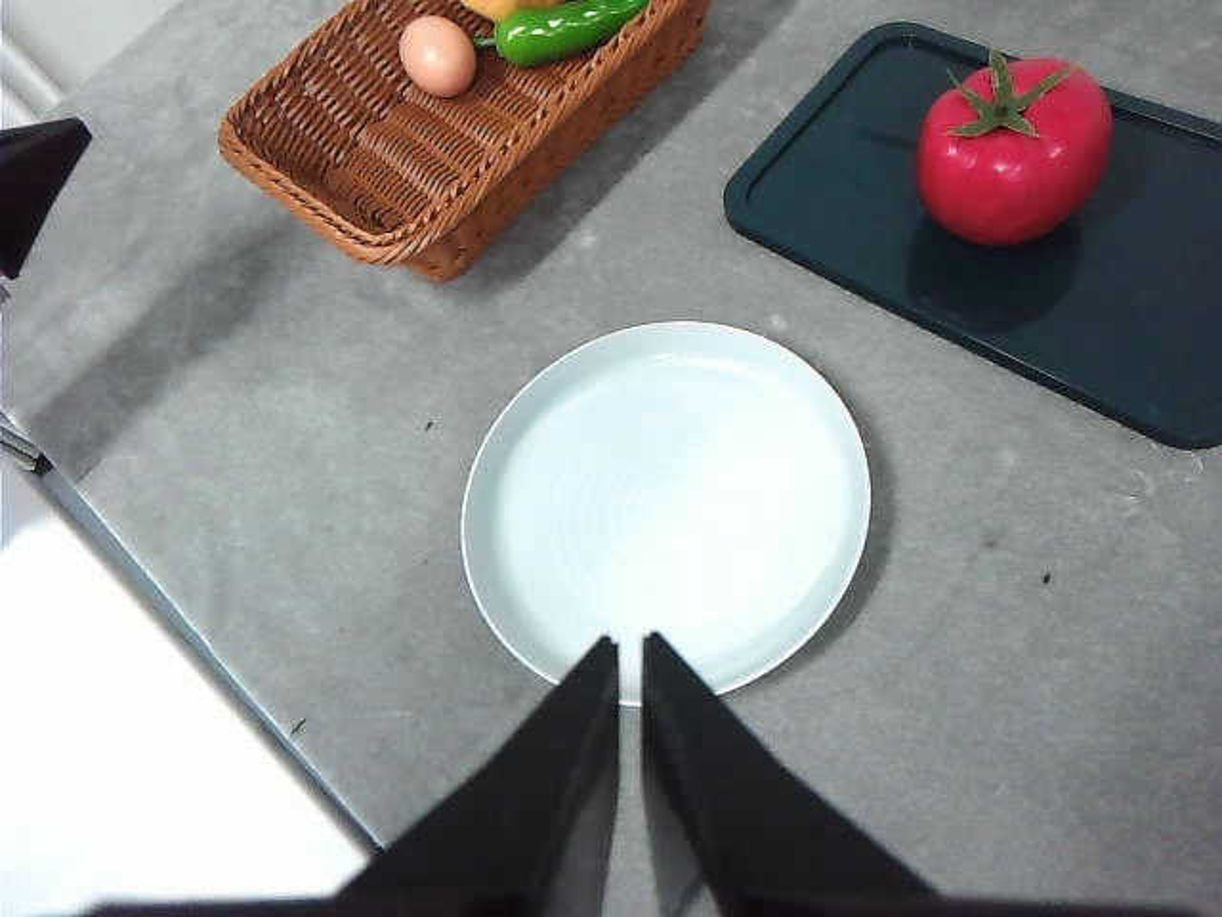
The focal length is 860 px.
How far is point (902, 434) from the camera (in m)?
0.39
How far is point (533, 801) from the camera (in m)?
0.08
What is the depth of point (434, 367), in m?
0.47
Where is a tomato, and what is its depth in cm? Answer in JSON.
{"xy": [1016, 142], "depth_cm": 36.3}
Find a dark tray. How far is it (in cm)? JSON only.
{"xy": [1100, 310], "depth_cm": 38.6}
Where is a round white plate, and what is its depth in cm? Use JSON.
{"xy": [673, 482], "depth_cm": 40.1}
